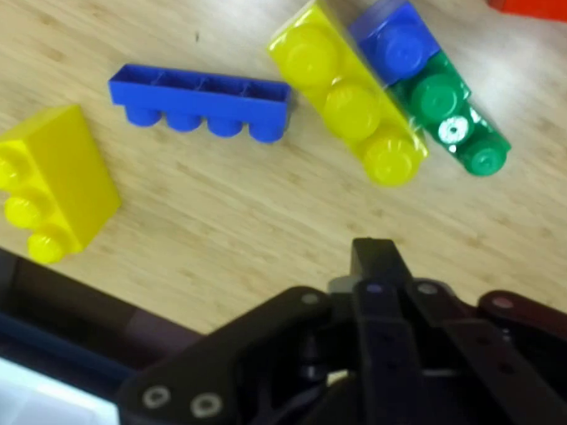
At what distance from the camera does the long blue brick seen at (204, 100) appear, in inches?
About 13.3 in
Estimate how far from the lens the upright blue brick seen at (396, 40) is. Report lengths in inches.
About 8.7 in
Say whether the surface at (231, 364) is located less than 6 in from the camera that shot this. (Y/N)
Y
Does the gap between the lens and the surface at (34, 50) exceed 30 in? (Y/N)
N
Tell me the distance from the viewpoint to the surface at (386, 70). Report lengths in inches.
About 9.1 in
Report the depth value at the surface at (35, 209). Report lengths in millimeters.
About 334 mm
